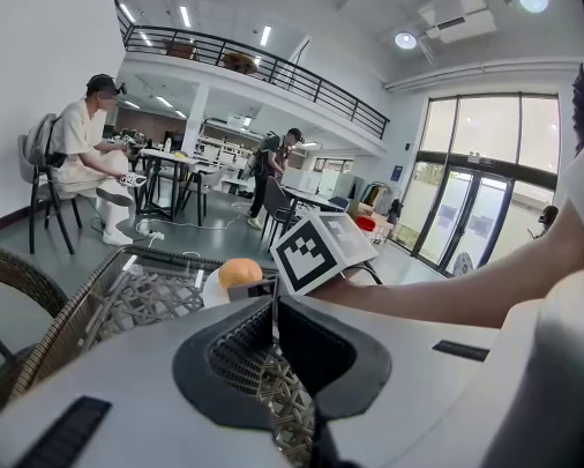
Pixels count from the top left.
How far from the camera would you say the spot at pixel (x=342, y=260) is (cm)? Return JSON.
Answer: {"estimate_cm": 15}
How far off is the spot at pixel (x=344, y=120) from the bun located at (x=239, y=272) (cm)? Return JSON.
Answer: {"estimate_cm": 478}
